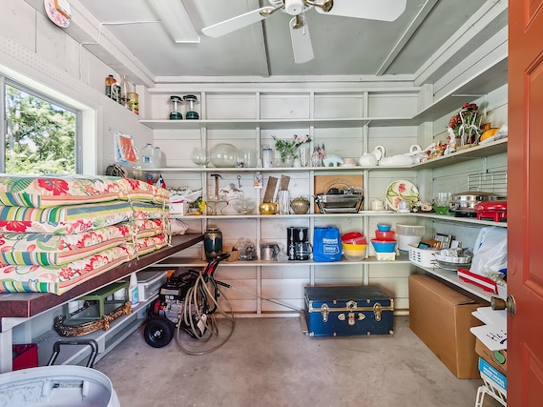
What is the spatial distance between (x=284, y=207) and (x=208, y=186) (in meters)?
0.91

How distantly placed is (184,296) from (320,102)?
2.50 m

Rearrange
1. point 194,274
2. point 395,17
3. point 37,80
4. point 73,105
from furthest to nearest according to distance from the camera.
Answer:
1. point 194,274
2. point 73,105
3. point 37,80
4. point 395,17

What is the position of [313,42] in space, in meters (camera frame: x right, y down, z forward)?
(0.37, -1.40, 2.13)

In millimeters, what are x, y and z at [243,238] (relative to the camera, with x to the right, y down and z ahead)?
(-312, 405, 2853)

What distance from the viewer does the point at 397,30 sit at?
195 cm

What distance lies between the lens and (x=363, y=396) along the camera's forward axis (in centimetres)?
161

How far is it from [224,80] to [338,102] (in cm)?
130

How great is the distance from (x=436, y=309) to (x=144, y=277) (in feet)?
8.03

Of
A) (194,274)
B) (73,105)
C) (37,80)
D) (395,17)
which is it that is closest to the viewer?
(395,17)

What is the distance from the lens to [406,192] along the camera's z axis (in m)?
2.75

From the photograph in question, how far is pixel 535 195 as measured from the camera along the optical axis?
2.17 ft

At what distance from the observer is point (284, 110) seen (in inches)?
112

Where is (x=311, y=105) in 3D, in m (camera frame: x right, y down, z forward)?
(0.45, -1.08, 2.70)

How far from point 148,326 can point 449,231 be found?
2.98m

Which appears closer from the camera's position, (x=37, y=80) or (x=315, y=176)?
(x=37, y=80)

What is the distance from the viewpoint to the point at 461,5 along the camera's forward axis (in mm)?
1665

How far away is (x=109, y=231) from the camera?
4.42ft

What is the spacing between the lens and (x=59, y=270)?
1.03m

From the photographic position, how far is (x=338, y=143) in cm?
284

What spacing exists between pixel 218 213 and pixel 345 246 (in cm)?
145

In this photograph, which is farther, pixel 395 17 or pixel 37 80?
pixel 37 80

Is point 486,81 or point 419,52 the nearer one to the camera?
point 486,81
